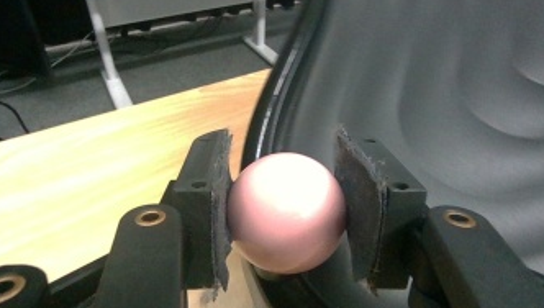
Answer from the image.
Question: Find the depth of the spot at (38, 110).
Answer: 1347 millimeters

Question: Is the spot at (426, 25) further away from the camera than the spot at (212, 233)?
Answer: yes

Question: farther from camera: the spot at (102, 125) or the spot at (489, 66)?
Answer: the spot at (102, 125)

Question: Estimate, in the real 3D scene, the distance from the spot at (102, 125) to the spot at (51, 177).
Answer: 74 millimeters

Question: Depth order question: does the spot at (51, 177) come after the spot at (135, 138) going away from the camera?
Answer: no

Question: Measure the spot at (489, 66) to the spot at (135, 138), straight line.
Answer: 274 millimeters

